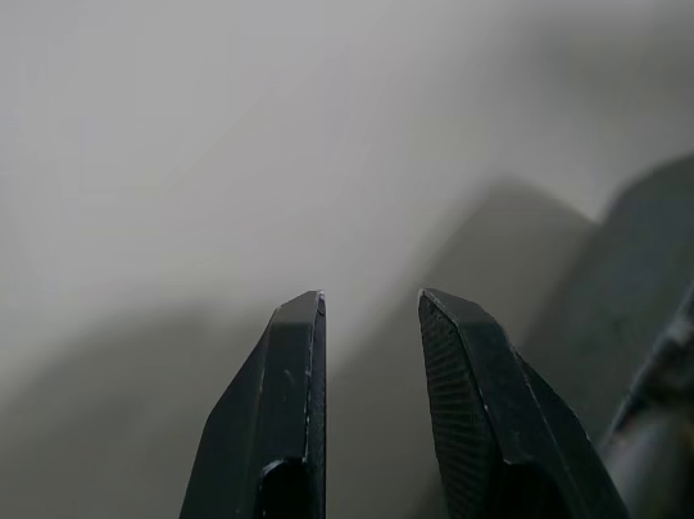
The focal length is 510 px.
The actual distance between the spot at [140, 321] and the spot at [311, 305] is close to 2 in.
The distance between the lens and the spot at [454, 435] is 3 in.
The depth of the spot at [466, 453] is 3 in.
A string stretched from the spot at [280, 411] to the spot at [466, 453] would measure 1 in.
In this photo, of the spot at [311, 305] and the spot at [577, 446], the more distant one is the spot at [311, 305].
